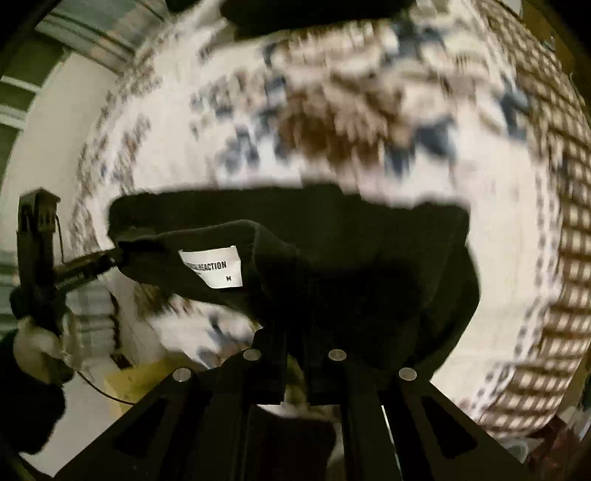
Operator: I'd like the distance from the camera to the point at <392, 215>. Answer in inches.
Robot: 5.0in
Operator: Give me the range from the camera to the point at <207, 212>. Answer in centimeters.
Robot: 17.6cm
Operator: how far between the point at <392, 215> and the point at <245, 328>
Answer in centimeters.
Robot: 14.8cm
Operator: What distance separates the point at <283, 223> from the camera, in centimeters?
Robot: 14.7cm
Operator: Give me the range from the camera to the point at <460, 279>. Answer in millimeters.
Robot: 115mm
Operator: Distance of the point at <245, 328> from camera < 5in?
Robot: no
